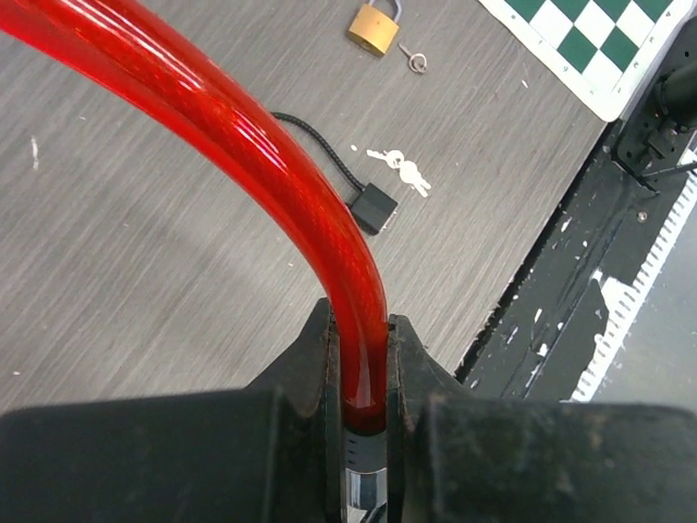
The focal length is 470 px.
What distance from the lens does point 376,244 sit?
41.2cm

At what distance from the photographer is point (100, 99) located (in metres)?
0.37

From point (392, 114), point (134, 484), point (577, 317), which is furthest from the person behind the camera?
point (577, 317)

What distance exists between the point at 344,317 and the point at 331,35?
37.4 cm

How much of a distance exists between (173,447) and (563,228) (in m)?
0.48

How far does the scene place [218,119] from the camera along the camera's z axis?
7.1 centimetres

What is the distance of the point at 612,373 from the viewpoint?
0.46m

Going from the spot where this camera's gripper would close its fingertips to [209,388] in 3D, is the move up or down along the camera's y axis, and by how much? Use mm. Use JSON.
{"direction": "down", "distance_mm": 81}

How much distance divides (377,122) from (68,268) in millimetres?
272

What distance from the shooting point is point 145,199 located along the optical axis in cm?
37.5

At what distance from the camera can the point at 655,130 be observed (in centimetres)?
46.3

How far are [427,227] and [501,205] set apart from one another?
79 mm

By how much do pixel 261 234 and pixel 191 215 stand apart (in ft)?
0.19

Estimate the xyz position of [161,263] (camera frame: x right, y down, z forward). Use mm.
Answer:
(-144, 1, 376)

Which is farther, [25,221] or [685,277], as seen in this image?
[685,277]

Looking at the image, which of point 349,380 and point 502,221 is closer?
point 349,380

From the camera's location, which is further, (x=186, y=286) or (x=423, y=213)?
(x=423, y=213)

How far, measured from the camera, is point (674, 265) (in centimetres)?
47.7

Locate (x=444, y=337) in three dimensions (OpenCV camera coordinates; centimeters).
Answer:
(8.8, 6.9, 42.2)

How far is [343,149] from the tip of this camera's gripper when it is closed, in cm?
28.5

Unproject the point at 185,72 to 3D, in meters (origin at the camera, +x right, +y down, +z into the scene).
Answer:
(-0.023, -0.027, 0.069)

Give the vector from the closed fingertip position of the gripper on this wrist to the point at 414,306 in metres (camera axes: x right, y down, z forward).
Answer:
(0.052, 0.022, 0.268)

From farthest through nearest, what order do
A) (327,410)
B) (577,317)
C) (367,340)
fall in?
(577,317) > (367,340) > (327,410)

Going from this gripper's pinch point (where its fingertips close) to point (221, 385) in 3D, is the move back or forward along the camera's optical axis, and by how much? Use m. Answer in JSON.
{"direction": "forward", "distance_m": 0.232}

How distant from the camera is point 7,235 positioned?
0.35 meters

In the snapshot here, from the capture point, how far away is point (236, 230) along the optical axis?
0.39 m
